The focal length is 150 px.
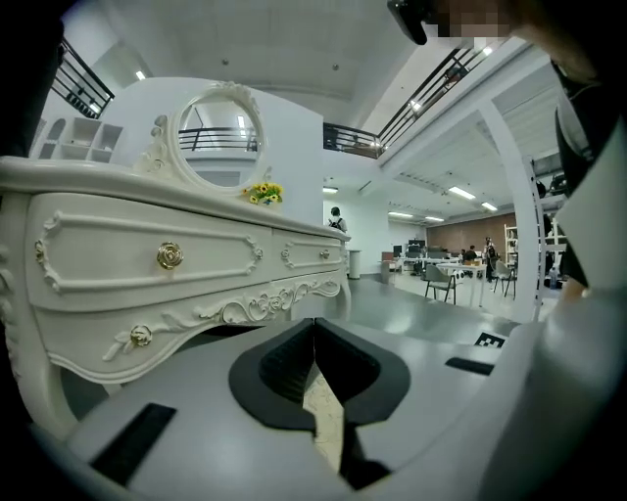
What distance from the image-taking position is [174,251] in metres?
0.136

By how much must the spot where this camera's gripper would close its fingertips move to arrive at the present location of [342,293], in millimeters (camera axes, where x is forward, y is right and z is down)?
(567, 131, 159)

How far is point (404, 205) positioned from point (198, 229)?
6.075 m

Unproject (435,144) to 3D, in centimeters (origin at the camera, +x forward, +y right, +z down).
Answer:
(161.5, 189.7, -161.8)

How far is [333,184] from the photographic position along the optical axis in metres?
3.851

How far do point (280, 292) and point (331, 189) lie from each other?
3.556m

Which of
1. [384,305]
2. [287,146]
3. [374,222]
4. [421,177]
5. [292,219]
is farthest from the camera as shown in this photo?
[374,222]

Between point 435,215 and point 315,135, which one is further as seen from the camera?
point 435,215

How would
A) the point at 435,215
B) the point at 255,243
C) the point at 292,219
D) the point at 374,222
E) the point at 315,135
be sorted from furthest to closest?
the point at 435,215, the point at 374,222, the point at 315,135, the point at 292,219, the point at 255,243

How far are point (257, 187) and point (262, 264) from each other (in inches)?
19.98

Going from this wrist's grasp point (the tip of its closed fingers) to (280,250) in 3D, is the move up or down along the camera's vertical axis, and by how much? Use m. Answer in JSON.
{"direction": "up", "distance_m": 0.047}

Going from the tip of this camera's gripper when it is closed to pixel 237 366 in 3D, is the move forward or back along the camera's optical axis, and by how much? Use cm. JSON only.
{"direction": "back", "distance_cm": 5.9}

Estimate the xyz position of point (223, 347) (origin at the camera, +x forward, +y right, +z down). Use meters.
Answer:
(0.064, -0.048, 0.054)

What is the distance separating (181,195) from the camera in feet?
0.481

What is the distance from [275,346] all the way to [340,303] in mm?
672

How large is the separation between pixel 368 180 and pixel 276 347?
3880mm

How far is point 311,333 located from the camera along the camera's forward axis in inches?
3.82

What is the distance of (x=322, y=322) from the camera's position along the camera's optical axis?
98 mm

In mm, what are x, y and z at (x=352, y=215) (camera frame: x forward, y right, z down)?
(4086, 1114, -931)

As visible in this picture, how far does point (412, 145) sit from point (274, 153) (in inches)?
99.92

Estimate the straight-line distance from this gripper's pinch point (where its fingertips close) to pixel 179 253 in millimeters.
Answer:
177

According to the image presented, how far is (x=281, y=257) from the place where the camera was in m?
0.349

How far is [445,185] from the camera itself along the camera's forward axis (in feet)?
10.598

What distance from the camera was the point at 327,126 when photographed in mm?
2921

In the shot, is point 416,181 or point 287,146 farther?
point 416,181

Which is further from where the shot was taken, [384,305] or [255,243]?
[384,305]

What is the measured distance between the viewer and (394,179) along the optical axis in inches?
120.38
